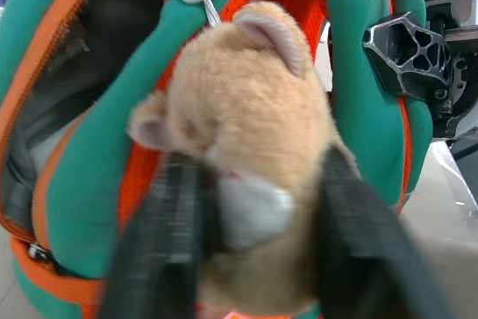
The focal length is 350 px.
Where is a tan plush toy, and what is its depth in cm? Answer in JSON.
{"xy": [244, 107], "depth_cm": 6.8}
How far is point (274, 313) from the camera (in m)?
0.074
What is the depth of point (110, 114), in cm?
9.7
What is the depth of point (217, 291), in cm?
7.4
